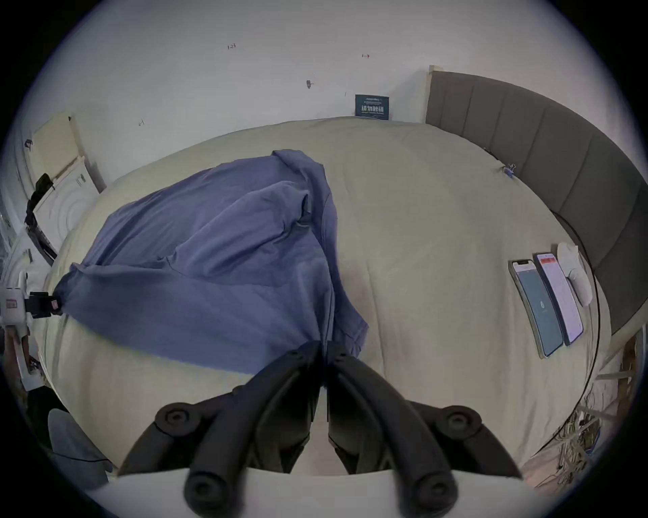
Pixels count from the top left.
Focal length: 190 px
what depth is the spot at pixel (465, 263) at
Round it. The spot at pixel (465, 263) appears at a camera distance of 19 cm.
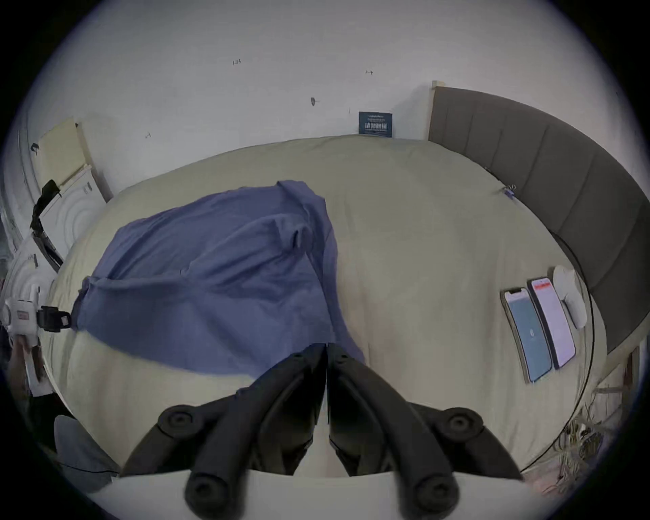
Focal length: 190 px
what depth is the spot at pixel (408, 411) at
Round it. The spot at pixel (408, 411) appears at a camera distance of 5 cm.
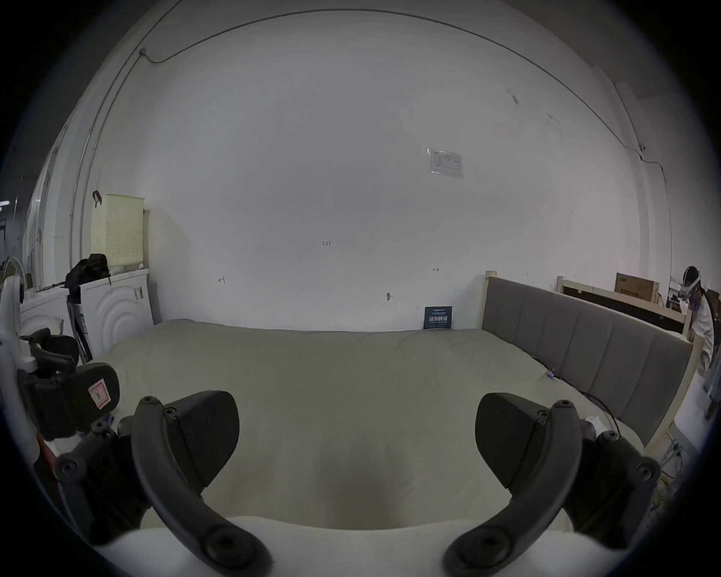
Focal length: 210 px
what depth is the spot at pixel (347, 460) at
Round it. The spot at pixel (347, 460) appears at a camera distance of 35 cm.
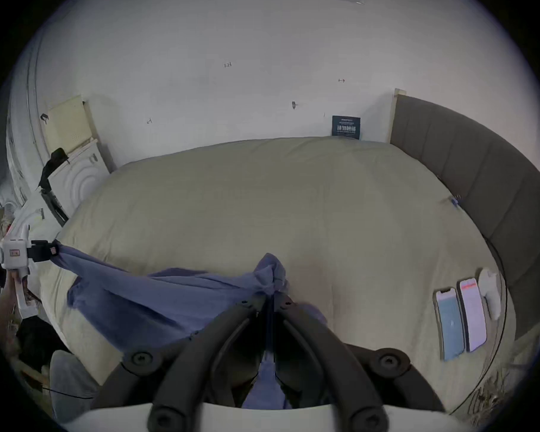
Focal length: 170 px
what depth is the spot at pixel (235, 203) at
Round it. The spot at pixel (235, 203) appears at a camera distance of 44 cm.
